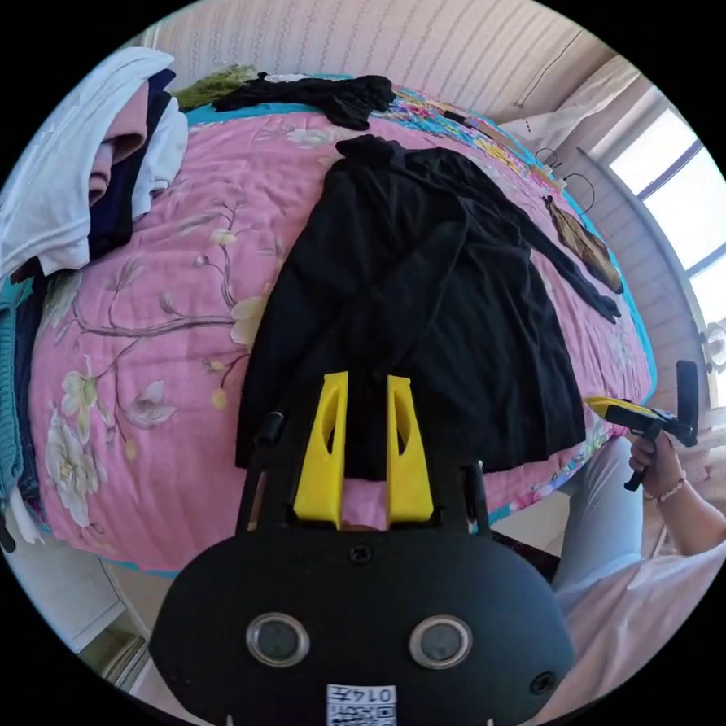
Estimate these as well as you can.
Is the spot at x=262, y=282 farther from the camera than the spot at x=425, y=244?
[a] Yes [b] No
b
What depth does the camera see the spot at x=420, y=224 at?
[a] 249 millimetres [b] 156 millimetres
a
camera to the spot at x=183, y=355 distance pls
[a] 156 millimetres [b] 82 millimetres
a
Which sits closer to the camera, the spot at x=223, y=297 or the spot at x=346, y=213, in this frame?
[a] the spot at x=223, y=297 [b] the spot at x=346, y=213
a
